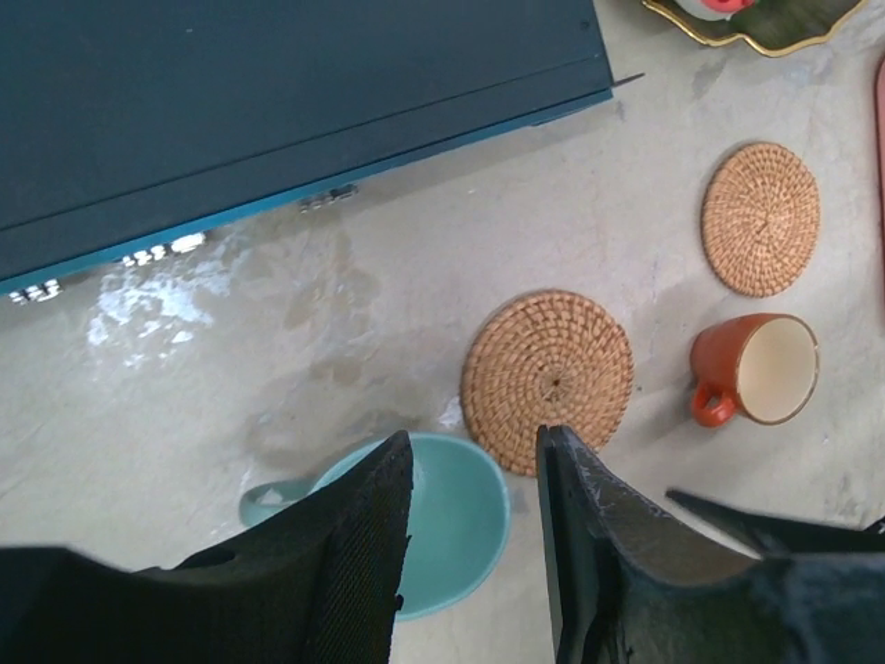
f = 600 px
If the wrist camera rolled 180 degrees about its lens axis, on which side of the teal cup at (459, 511) would the small cup at (757, 353) appear, right or left?
Left.

Which way do you tap the small cup at (757, 353), right or left in this view, to close the gap between it and the teal cup at (459, 511)?
Left.

